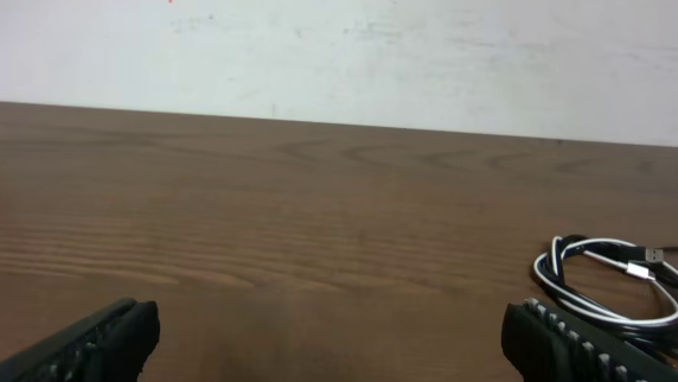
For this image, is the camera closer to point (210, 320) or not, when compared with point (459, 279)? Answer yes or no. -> yes
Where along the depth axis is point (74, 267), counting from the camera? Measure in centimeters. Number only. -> 31.8
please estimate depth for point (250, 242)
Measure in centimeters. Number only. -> 36.4
